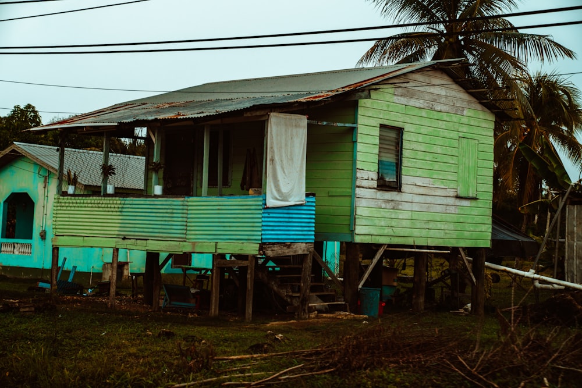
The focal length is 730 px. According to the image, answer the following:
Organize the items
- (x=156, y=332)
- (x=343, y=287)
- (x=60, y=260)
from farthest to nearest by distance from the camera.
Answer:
(x=60, y=260)
(x=343, y=287)
(x=156, y=332)

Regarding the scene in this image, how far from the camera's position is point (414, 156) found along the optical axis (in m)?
17.1

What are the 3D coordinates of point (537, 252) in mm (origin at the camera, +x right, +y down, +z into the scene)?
(6880, 1641, 20406)

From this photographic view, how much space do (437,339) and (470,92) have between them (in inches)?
386

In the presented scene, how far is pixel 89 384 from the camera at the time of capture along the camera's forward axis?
935 centimetres

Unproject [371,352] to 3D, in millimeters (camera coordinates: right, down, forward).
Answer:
(1076, 2113, 9758)

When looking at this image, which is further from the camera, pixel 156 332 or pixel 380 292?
pixel 380 292

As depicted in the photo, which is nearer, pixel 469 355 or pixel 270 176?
pixel 469 355

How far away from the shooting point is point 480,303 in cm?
1886

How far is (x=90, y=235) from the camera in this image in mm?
17094

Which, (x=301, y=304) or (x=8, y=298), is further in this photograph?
(x=8, y=298)

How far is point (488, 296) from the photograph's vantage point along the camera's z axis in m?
21.2

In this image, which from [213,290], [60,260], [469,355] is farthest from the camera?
[60,260]

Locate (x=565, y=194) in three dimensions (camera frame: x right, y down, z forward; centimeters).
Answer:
(702, 0, 1866)

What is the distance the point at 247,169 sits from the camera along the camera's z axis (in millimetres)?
16312

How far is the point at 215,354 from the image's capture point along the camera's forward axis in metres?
10.1

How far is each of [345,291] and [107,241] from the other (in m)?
5.55

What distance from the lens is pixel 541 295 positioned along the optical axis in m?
23.8

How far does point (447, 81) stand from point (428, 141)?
1762 mm

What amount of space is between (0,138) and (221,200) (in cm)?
2358

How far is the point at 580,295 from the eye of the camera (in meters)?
17.1

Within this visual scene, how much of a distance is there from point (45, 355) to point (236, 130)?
847cm

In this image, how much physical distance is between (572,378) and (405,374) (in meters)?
2.10
